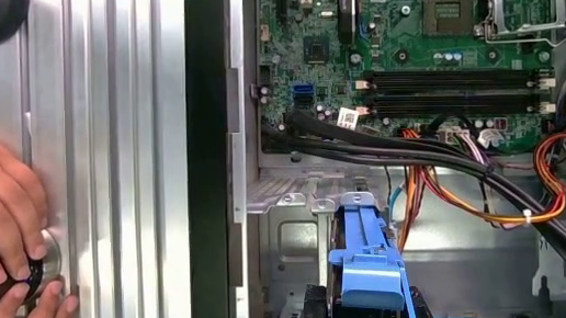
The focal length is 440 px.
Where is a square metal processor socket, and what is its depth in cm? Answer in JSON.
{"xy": [446, 4], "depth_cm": 35.8}
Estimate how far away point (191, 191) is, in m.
0.21
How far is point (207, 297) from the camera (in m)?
0.21
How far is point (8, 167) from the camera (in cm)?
35.8
